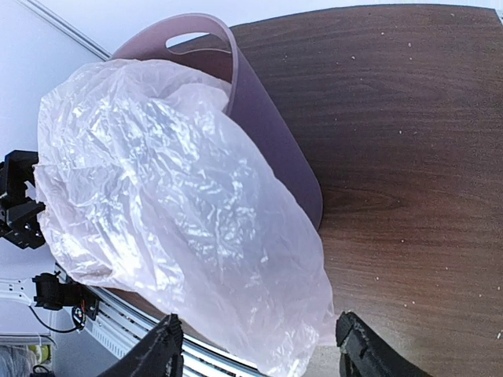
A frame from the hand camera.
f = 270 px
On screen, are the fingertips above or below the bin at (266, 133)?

below

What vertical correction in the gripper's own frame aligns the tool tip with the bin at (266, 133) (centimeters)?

up: 5 centimeters

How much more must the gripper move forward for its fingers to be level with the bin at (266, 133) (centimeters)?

approx. 12 centimeters

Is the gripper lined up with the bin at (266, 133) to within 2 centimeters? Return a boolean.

false

